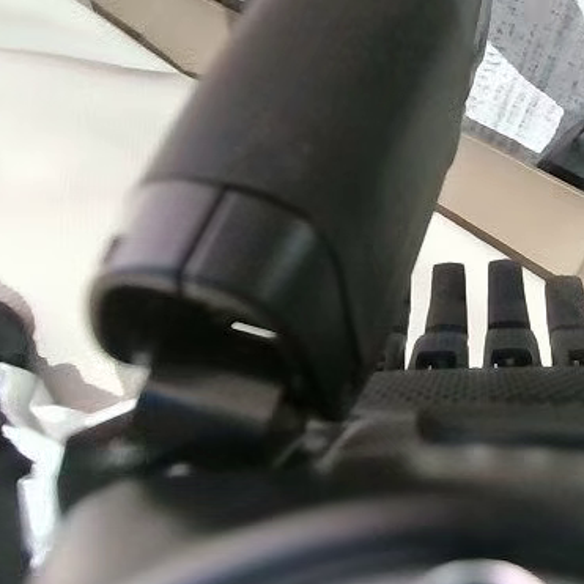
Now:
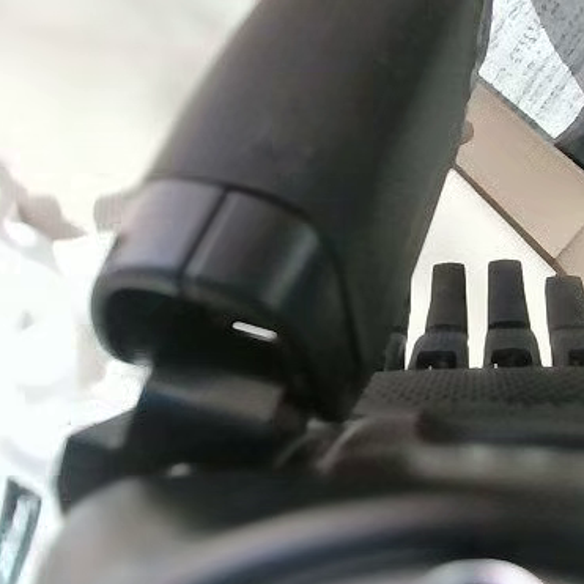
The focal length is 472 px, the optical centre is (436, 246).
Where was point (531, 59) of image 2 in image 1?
[498, 82]
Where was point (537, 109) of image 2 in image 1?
[516, 129]
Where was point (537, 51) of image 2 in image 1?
[503, 74]
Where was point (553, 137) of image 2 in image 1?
[537, 153]
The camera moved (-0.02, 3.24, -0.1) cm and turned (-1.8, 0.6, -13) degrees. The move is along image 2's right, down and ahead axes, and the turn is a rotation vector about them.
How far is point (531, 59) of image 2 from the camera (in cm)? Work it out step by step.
In image 1: (498, 82)
Lens distortion: small
Without the rotation = (498, 82) rotated by (1.8, -0.6, 13) degrees = (531, 83)
Shift in y = 83 - 59 = 24 px
Pixels from centre = 83 - 246 = -163 px
Depth = (focal length · move down - pixels from centre · move ahead) / shift = (472 · 3.24 - (-163) · (-0.1)) / 24 = (1529.28 - 16.3) / 24 = 1512.98 / 24 = 63.0 cm
